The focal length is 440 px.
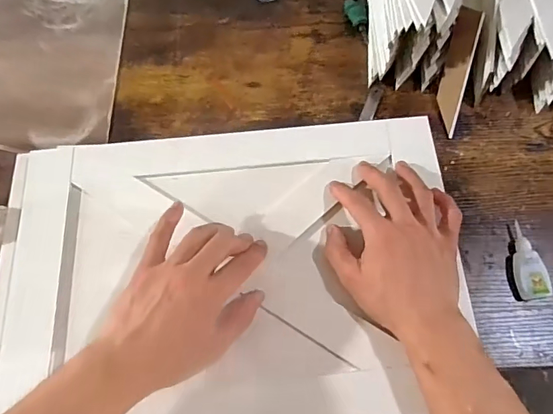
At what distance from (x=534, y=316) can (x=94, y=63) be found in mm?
726

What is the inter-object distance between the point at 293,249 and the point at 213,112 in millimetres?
318

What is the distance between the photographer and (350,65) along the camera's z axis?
2.186 ft

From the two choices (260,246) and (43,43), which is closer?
(260,246)

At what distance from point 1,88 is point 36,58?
0.073 metres

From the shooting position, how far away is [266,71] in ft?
2.231

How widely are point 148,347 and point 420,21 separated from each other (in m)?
0.455

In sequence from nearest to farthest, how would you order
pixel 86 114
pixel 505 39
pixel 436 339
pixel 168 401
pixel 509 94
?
pixel 436 339
pixel 168 401
pixel 505 39
pixel 509 94
pixel 86 114

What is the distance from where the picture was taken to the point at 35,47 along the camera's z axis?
73.2cm

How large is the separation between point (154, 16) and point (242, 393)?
0.603m

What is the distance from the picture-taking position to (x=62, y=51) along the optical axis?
2.385 ft

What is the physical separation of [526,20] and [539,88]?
103 mm

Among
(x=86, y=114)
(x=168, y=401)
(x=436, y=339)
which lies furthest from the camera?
(x=86, y=114)

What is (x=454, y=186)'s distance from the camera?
59.2 centimetres

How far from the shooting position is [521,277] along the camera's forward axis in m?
0.523

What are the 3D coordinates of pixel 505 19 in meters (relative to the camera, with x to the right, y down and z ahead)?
(0.288, -0.236, 0.528)

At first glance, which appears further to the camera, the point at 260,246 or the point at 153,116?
the point at 153,116

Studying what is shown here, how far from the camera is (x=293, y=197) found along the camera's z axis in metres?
0.445

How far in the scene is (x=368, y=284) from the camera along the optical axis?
0.369 meters

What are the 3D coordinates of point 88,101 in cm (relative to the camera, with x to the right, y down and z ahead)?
(-29.0, -16.5, 69.7)

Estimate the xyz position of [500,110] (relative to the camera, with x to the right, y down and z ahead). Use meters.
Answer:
(0.323, -0.139, 0.609)

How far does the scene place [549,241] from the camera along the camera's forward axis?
1.837 feet

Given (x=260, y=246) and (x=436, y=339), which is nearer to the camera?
(x=436, y=339)
